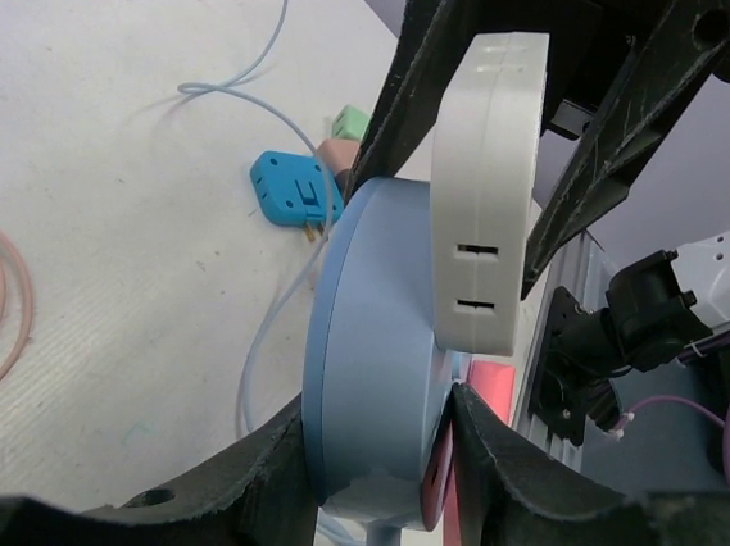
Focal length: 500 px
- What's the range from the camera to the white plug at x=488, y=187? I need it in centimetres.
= 8.4
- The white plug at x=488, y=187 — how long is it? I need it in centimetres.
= 6.6
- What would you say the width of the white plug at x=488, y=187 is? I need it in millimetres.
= 17
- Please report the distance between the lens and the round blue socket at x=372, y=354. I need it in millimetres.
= 107
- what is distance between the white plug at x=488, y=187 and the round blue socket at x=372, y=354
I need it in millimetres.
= 44
